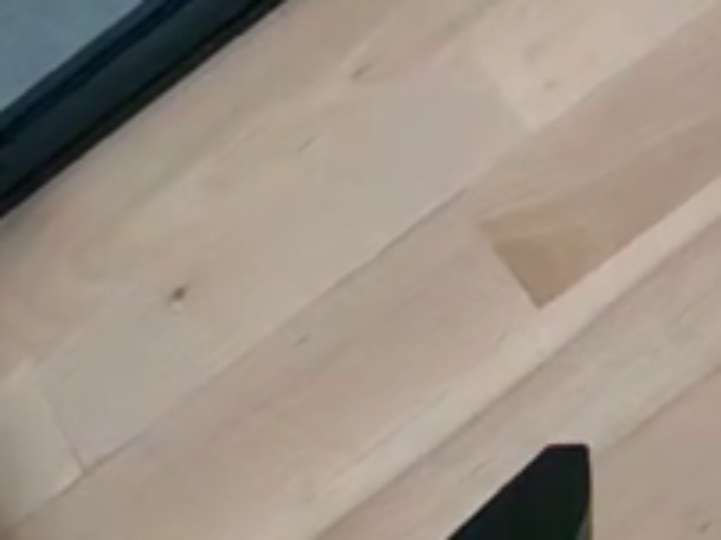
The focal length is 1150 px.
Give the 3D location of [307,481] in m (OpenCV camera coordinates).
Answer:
(-0.015, 0.064, 0.355)

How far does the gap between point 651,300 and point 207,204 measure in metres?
0.153

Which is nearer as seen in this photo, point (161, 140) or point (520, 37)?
point (520, 37)

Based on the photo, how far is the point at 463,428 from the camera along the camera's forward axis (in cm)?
34.0

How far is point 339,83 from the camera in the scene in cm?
38.9

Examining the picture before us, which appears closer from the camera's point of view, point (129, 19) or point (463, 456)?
point (463, 456)

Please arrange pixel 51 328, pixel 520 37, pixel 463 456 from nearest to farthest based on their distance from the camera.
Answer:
pixel 463 456
pixel 520 37
pixel 51 328

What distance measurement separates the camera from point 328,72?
1.286 feet

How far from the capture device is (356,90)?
0.386 m

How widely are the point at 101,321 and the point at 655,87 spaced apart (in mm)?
196

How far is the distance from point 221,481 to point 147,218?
0.094 meters

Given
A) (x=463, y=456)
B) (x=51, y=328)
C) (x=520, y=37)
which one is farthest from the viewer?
(x=51, y=328)

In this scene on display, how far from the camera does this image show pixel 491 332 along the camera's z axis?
344 millimetres

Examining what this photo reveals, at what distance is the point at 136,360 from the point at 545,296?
0.137m

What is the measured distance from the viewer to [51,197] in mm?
421

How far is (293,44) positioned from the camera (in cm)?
40.1

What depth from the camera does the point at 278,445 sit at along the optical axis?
1.189 ft

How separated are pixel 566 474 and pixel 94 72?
0.340m

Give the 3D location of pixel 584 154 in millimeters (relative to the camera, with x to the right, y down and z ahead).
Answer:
(69, -35, 348)

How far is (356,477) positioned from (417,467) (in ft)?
0.063

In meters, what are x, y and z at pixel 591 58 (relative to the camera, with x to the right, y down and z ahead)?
(0.073, -0.066, 0.356)

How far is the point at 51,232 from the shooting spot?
1.369 feet
